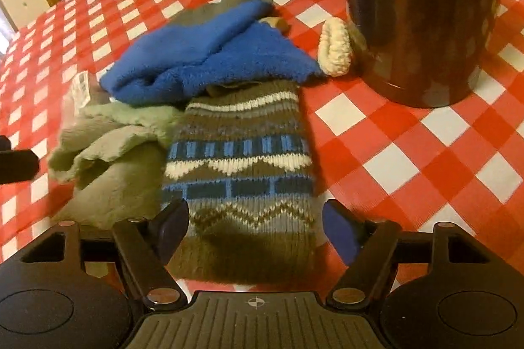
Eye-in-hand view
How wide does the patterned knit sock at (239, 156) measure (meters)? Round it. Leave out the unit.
0.09
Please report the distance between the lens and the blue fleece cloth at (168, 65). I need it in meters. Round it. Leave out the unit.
0.25
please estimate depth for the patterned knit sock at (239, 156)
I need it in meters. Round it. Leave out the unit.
0.19
